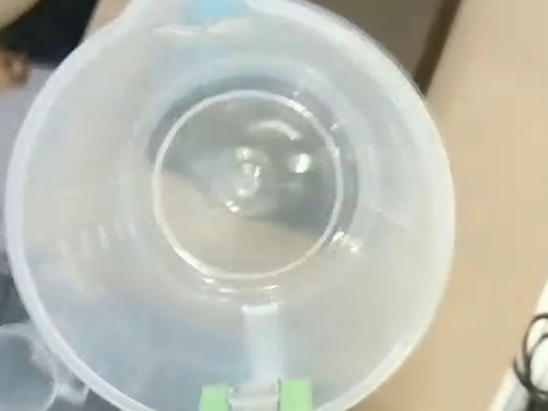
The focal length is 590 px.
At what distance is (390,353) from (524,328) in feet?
1.910

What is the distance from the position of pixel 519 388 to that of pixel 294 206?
69.3 centimetres

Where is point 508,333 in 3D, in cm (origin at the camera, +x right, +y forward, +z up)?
(26.8, 62.8, -13.9)

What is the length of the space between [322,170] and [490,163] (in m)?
0.487

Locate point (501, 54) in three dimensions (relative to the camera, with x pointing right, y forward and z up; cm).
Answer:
(25.8, 62.5, 17.2)

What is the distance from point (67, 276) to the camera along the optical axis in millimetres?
132

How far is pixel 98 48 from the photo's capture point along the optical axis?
4.49 inches

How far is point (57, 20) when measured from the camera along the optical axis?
74.6 centimetres

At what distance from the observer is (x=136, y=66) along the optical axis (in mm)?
134

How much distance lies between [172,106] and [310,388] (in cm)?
9.1

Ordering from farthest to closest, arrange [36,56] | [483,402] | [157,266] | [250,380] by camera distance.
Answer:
[36,56]
[483,402]
[157,266]
[250,380]

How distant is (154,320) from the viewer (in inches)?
6.22

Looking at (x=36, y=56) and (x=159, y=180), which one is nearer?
(x=159, y=180)

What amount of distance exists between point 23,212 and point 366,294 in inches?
3.38

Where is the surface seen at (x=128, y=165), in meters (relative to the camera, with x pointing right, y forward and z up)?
(-0.042, 0.169, 0.012)

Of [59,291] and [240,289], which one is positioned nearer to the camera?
[59,291]

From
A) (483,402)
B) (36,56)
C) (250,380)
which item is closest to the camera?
(250,380)

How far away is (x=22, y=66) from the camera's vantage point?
0.798 metres

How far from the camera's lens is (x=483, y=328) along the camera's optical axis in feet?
2.066

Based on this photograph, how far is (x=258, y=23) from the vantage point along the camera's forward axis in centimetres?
12.8

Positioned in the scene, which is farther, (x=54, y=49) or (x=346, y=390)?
(x=54, y=49)

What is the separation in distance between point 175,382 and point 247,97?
0.303ft

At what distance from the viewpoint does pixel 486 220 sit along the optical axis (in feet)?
2.062
